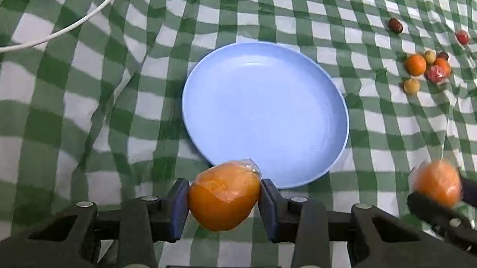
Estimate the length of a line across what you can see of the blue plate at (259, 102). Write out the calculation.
Actual size ≈ 20.3 cm
Edge pixels: (185, 83), (346, 140)
Size in the image = sqrt((346 - 185)^2 + (140 - 83)^2) = 171 px
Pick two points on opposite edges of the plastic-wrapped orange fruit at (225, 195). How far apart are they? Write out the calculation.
Actual size ≈ 2.8 cm
Edge pixels: (215, 166), (237, 225)
Size in the image = sqrt((237 - 215)^2 + (225 - 166)^2) = 63 px
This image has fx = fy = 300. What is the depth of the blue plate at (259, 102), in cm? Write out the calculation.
Depth = focal length * actual size / size in the image = 300 * 20.3 / 171 = 35.6 cm
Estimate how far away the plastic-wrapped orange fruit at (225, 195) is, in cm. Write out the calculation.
Depth = focal length * actual size / size in the image = 300 * 2.8 / 63 = 13.3 cm
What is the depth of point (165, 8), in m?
0.42
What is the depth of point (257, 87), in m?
0.38
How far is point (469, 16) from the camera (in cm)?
52.8
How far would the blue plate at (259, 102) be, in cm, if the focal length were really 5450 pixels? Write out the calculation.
Depth = focal length * actual size / size in the image = 5450 * 20.3 / 171 = 647.0 cm
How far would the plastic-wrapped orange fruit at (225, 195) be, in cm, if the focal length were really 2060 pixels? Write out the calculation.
Depth = focal length * actual size / size in the image = 2060 * 2.8 / 63 = 91.6 cm
